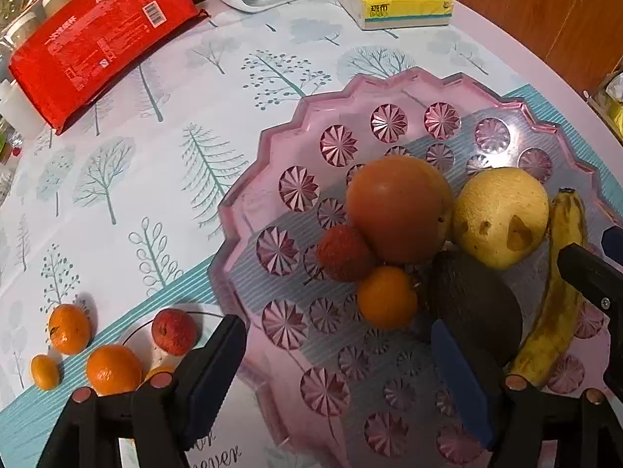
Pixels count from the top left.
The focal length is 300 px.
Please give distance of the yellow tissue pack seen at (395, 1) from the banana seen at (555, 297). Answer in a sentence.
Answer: Measured point to point, the yellow tissue pack seen at (395, 1) and the banana seen at (555, 297) are 36.7 centimeters apart.
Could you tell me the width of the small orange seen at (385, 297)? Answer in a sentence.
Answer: To fit around the small orange seen at (385, 297), the fingers should spread 3.6 centimeters.
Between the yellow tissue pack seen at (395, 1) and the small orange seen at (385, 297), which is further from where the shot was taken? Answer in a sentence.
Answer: Between the yellow tissue pack seen at (395, 1) and the small orange seen at (385, 297), the one that lies farther from the camera is the yellow tissue pack.
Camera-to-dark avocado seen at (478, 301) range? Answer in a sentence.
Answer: The range from the camera to the dark avocado seen at (478, 301) is 15.4 centimeters.
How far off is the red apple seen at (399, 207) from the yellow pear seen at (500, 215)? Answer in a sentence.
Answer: Measured point to point, the yellow pear seen at (500, 215) and the red apple seen at (399, 207) are 6.4 centimeters apart.
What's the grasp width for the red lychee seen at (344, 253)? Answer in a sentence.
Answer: In reality, the red lychee seen at (344, 253) is 2.9 centimeters wide.
